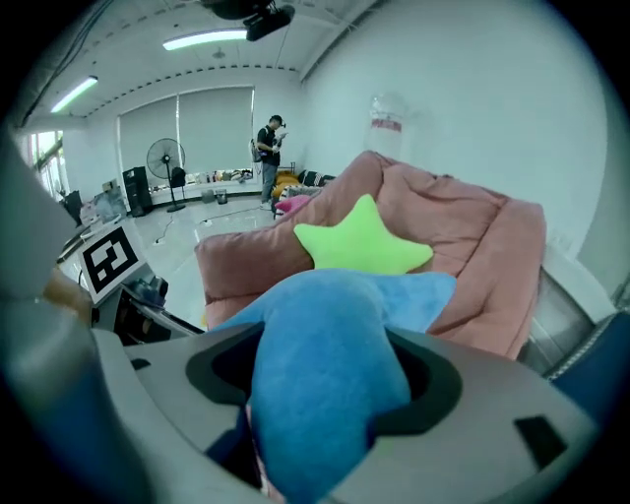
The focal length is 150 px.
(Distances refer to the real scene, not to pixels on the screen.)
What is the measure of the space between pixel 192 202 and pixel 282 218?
144.00 inches

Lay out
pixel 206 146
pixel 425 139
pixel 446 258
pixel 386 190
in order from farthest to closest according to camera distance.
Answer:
1. pixel 206 146
2. pixel 425 139
3. pixel 386 190
4. pixel 446 258

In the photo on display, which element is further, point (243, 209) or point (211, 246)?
point (243, 209)

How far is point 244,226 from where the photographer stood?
5.813 ft

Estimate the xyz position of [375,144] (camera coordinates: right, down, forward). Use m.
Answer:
(0.361, -0.713, 0.816)

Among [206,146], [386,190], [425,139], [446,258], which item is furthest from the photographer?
[206,146]

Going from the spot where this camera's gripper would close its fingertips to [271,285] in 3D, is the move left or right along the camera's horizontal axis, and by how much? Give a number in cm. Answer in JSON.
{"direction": "left", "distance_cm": 13.3}

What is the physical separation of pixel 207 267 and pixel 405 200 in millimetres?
589

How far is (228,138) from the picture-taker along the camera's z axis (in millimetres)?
2462

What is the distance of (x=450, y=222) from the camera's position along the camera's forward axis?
1.022 feet

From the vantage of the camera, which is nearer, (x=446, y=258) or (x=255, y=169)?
(x=446, y=258)

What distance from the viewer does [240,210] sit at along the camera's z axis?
2.306m

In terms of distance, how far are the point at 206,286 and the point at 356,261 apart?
0.407 metres

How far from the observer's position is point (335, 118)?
4.890 ft

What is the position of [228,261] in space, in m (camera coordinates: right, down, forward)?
(-0.237, 0.023, 0.348)

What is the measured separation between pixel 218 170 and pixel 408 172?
3.863 meters

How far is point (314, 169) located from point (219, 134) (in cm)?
239.9

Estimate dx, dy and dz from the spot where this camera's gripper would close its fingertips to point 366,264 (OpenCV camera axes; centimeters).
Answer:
(11.4, -2.5, 23.0)

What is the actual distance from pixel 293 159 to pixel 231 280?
140.97 inches

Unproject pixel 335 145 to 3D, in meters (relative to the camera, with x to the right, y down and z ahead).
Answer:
(0.183, -1.347, 1.620)

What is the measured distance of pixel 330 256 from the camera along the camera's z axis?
378 mm

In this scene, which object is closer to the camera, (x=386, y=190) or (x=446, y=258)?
(x=446, y=258)

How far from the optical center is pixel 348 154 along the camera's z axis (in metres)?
1.415

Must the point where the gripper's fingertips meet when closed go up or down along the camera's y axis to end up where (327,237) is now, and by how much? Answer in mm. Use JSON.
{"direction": "up", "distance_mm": 92}

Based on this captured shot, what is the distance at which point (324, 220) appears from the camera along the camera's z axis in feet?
1.588

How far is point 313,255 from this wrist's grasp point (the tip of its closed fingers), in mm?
313

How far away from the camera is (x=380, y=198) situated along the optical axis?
46.6cm
